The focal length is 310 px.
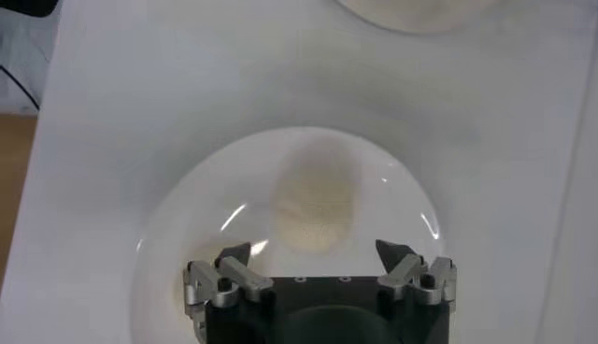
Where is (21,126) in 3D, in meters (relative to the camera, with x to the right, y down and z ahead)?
(-0.839, -0.146, 0.916)

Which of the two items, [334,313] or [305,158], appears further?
[305,158]

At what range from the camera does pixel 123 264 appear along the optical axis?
0.895 feet

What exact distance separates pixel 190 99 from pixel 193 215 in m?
0.106

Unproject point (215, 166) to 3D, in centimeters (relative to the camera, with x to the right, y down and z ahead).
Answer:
(-7.8, -0.8, 27.8)

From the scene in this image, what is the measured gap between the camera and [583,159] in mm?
401

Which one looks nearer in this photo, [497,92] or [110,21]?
[110,21]

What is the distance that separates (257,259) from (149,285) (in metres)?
0.097

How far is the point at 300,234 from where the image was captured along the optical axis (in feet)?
1.012

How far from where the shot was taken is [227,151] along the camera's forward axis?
0.915ft

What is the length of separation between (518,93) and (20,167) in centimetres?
123.3

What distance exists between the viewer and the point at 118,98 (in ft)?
0.884

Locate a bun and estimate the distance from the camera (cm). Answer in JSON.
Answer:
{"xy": [317, 203], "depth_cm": 31.1}

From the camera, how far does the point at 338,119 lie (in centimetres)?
31.9

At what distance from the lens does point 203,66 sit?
0.286 metres

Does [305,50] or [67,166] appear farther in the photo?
[305,50]

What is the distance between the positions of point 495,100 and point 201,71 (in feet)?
1.101

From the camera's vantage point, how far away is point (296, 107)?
0.308m
